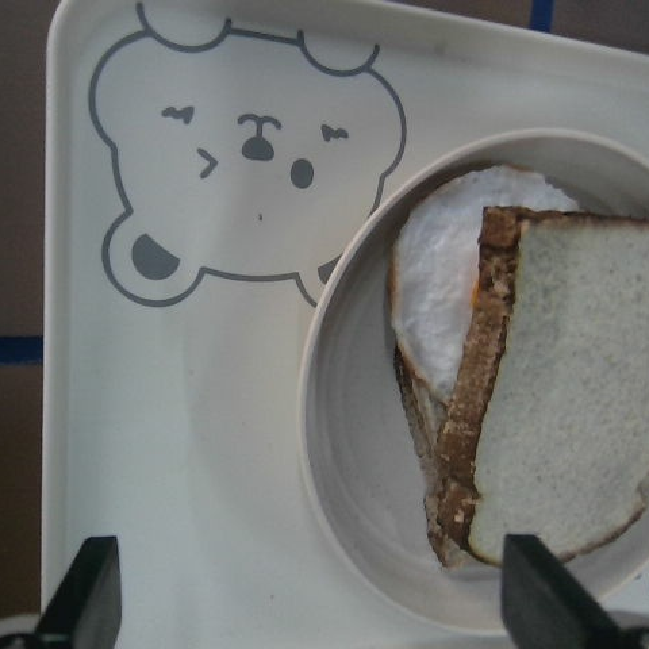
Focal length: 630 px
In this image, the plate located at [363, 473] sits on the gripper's right.
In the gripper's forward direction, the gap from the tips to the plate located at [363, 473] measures 89 mm.
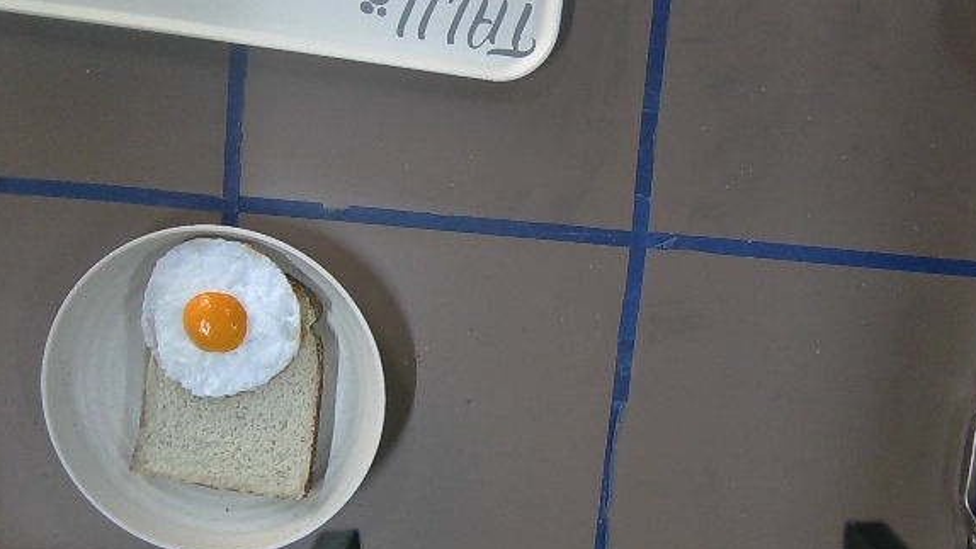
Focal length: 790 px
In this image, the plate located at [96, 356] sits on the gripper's left.
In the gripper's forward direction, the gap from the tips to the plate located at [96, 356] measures 305 mm.
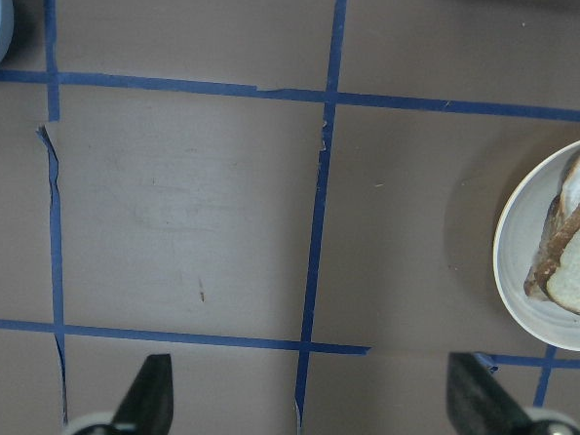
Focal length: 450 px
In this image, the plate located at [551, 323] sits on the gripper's right.
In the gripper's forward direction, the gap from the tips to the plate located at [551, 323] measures 259 mm.
